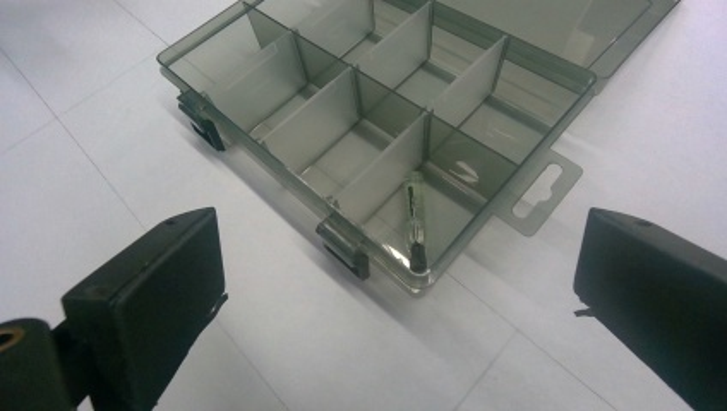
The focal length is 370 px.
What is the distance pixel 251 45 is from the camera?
0.241 meters

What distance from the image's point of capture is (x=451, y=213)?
0.625 feet

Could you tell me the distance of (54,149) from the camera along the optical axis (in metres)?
0.242

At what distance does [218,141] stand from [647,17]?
27.9cm

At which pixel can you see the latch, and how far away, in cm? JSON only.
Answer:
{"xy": [345, 250], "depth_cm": 15.9}

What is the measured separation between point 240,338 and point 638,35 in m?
0.292

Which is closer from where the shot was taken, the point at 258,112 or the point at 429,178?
the point at 429,178

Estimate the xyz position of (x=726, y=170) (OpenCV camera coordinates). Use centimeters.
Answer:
(18.3, -1.8, 18.7)

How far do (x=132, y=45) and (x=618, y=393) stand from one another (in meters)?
0.368

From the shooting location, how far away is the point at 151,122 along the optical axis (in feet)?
0.801

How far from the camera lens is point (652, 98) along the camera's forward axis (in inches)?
8.34

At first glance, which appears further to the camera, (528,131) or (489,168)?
(528,131)

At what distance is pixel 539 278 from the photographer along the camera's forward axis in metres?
0.172

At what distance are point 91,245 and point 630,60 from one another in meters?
0.334

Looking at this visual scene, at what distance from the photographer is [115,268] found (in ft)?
0.212

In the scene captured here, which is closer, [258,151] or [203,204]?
[258,151]

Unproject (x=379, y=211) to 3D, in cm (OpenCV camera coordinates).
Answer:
(0.9, 0.3, 19.5)

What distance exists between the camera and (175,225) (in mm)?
80
